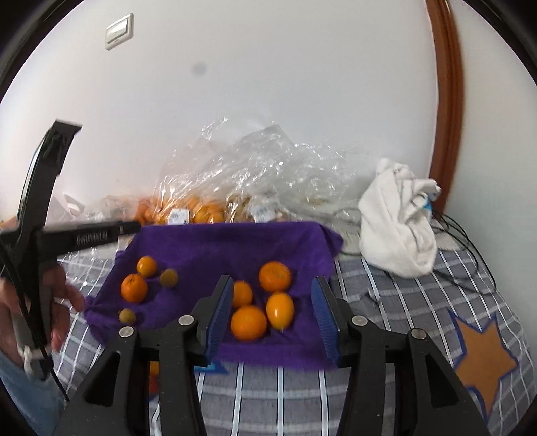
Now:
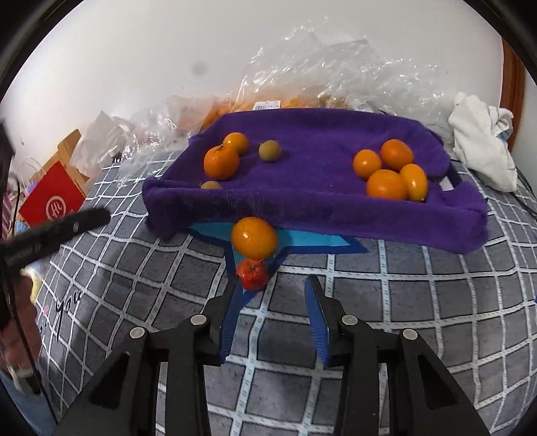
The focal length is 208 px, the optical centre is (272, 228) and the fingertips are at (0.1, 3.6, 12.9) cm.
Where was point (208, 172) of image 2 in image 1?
[125, 298]
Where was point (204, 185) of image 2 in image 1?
[121, 314]
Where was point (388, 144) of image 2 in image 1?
[266, 269]
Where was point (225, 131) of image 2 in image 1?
[140, 250]
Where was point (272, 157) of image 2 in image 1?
[170, 284]
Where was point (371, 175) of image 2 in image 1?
[236, 311]
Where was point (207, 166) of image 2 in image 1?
[123, 294]
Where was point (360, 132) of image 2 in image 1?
[255, 244]
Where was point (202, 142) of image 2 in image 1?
[123, 262]
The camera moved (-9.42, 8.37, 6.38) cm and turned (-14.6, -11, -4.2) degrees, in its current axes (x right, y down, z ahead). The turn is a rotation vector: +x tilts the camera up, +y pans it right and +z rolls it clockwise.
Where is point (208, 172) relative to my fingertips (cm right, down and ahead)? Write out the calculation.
Same point in image 1: (125, 298)
Lens distortion: too large to triangulate
Estimated depth ≈ 22.0 cm
Right of the camera ≈ -7.1 cm
Down from the camera ≈ -6.3 cm
Offset = (right, down, depth) - fingertips = (-7.1, -6.3, 22.0) - (0.1, 3.6, 12.9) = (-7.2, -9.9, 9.1) cm
Between the fingers? no
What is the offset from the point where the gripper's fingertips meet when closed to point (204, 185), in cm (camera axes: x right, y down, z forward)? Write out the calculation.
Same point in image 1: (121, 314)
Lens distortion: too large to triangulate
Estimated depth ≈ 19.6 cm
Right of the camera ≈ -6.8 cm
Down from the camera ≈ -4.3 cm
Offset = (right, down, depth) - fingertips = (-6.8, -4.3, 19.6) - (0.1, 3.6, 12.9) = (-6.9, -7.9, 6.7) cm
Between the fingers? no
